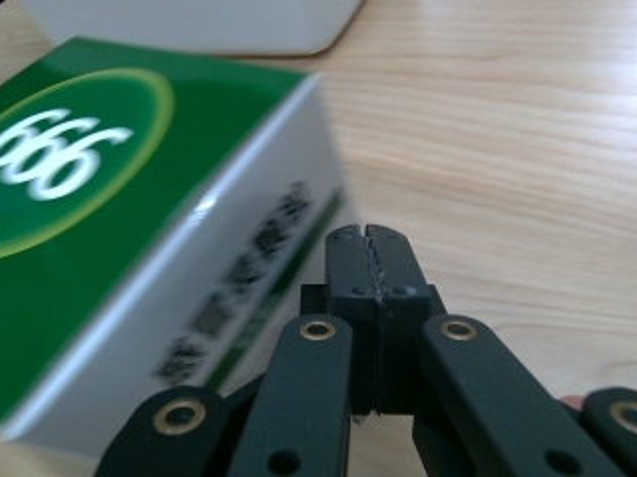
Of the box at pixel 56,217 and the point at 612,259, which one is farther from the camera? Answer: the point at 612,259
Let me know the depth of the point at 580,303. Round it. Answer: 0.12 m
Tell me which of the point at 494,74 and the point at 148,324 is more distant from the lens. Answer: the point at 494,74
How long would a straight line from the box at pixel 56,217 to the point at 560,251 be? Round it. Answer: 0.13 m
